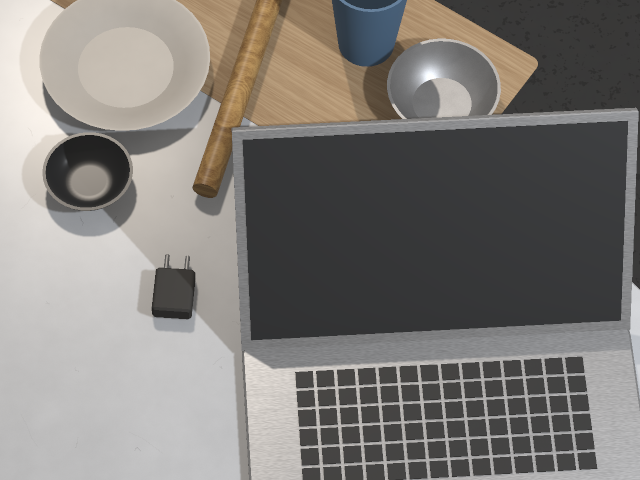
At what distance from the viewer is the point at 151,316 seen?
224.8 centimetres

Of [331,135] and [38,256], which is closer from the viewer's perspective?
[331,135]

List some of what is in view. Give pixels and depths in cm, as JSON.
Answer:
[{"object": "plug", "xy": [173, 291], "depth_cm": 223.9}]

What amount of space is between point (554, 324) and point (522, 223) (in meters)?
0.110

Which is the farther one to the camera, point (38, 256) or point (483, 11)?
point (483, 11)

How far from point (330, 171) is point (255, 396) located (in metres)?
0.220

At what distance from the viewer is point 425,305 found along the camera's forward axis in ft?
7.252

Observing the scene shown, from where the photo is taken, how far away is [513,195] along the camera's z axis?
2166 millimetres

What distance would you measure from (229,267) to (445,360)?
8.79 inches

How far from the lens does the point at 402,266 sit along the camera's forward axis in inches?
86.25

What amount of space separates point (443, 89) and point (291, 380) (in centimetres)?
34.9

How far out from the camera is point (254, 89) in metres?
2.367

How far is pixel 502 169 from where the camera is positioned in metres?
2.153

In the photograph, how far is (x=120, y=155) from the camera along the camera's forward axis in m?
2.311

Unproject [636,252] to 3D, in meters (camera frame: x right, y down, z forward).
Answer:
(0.420, 0.017, 3.224)

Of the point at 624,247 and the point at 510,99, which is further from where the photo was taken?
the point at 510,99

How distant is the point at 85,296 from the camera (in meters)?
2.257

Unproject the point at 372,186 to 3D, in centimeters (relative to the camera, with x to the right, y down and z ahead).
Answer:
(4.6, -4.7, 215.2)
